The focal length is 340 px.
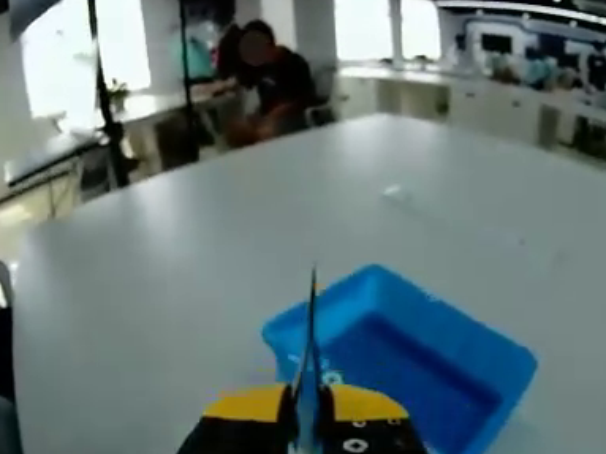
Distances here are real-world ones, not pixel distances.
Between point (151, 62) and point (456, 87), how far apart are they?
10.874 feet

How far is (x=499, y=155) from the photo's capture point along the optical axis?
714mm

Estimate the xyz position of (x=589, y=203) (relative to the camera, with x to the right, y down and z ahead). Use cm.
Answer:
(55.8, -4.2, 47.9)

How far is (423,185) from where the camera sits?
0.582m

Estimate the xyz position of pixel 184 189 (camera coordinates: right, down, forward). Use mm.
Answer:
(-237, -75, 641)

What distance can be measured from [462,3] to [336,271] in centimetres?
594.8

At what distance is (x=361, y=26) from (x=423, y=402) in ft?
16.741

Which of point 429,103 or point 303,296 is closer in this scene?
point 303,296

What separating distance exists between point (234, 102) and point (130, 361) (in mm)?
2218

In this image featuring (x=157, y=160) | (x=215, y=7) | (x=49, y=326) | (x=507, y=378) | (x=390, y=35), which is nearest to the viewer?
(x=507, y=378)

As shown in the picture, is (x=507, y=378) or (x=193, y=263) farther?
(x=193, y=263)

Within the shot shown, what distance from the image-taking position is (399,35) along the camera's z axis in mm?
4634

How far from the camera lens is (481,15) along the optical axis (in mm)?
4075

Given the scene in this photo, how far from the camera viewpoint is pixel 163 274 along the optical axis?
40.0cm

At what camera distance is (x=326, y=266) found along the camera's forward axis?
397 mm

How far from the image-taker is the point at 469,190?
1.812ft

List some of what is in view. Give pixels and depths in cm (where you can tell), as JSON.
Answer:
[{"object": "seated person", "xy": [265, 76]}, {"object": "container", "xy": [404, 355], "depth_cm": 26.8}, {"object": "tweezers", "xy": [312, 345]}]

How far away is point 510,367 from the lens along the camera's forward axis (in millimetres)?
208
